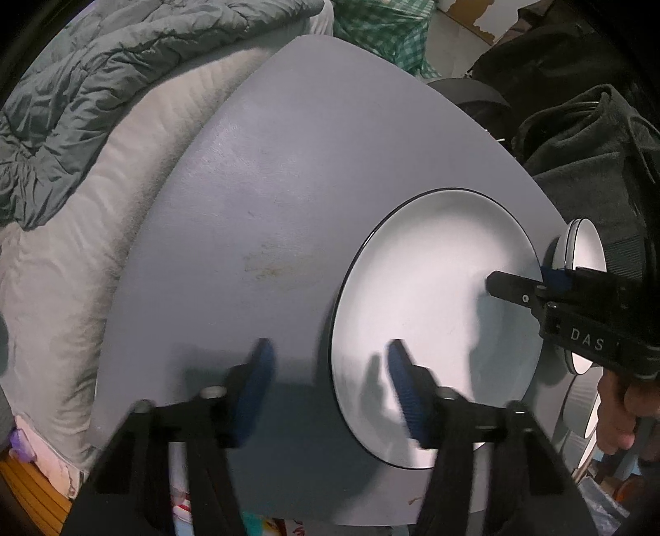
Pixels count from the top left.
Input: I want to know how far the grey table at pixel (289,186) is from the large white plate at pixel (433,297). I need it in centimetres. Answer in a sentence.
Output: I'd say 10.6 cm.
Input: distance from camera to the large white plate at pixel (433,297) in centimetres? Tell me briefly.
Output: 14.3 cm, roughly.
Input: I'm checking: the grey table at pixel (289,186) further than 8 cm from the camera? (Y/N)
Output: Y.
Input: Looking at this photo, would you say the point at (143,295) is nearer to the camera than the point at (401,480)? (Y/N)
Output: Y.
